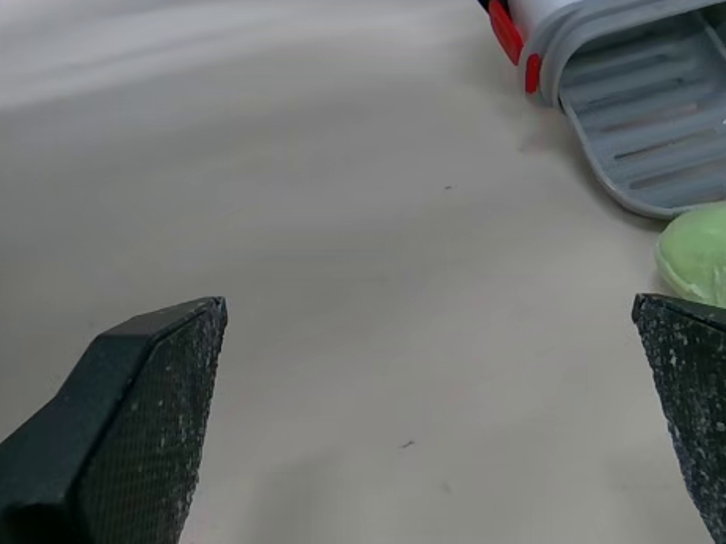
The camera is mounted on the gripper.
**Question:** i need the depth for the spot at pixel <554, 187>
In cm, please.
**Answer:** Depth: 19.2 cm.

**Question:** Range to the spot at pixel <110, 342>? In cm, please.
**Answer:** 7.6 cm or so.

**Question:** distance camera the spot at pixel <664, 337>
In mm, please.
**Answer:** The depth is 95 mm.

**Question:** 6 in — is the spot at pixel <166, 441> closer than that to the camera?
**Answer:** yes

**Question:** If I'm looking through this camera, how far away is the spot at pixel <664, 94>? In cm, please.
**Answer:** Approximately 20.1 cm.

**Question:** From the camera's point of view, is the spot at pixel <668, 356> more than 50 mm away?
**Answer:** yes

